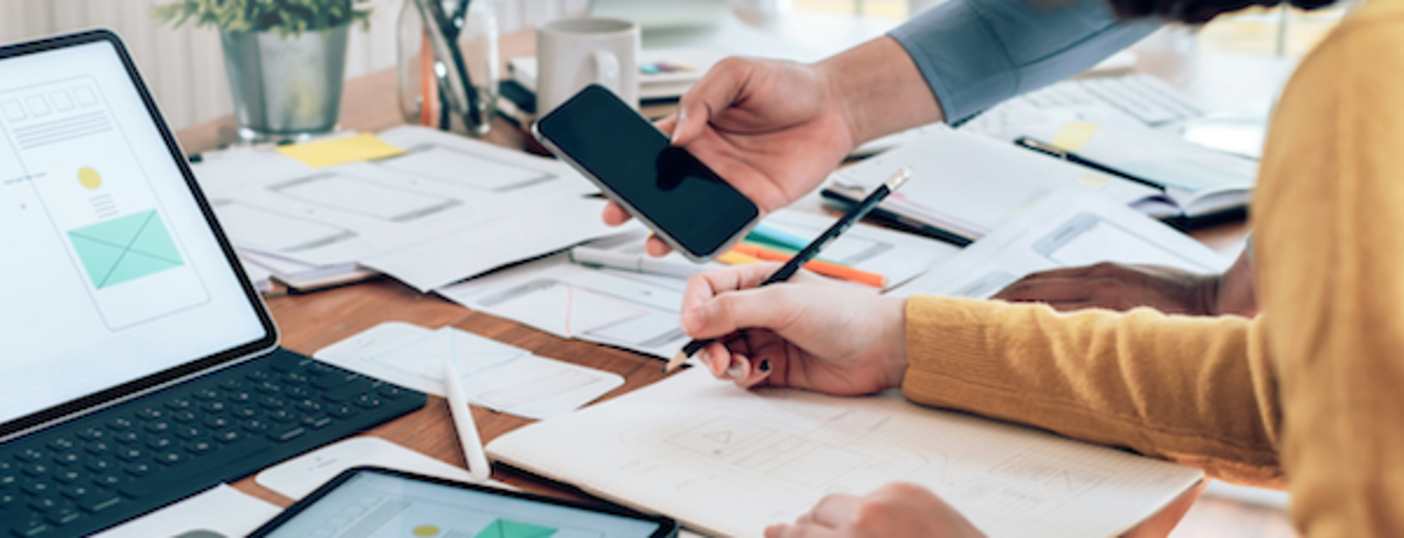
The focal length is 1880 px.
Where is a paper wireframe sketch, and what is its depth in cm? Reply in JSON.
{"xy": [403, 207], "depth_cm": 120.3}
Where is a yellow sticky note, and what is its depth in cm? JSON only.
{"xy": [340, 150], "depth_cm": 131.3}
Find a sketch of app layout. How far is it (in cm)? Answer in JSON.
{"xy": [590, 307], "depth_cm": 105.8}
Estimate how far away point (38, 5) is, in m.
1.773
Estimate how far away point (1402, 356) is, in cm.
62.7
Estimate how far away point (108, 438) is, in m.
0.856
